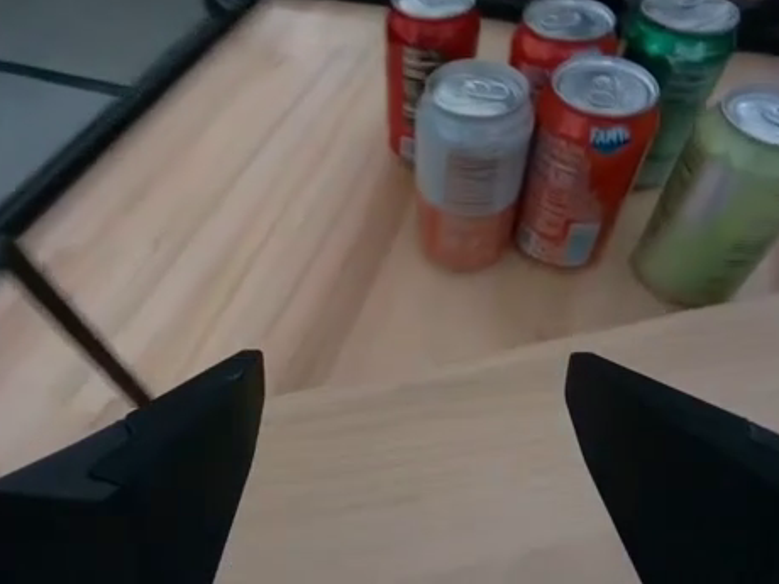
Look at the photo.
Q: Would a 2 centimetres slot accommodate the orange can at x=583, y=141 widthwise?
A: nope
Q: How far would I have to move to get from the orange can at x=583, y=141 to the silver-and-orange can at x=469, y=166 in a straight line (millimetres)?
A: roughly 60 millimetres
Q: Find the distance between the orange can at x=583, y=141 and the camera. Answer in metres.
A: roughly 0.286 metres
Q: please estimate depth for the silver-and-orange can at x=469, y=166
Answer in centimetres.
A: roughly 29.9 centimetres
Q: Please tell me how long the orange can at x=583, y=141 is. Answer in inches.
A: roughly 5.1 inches
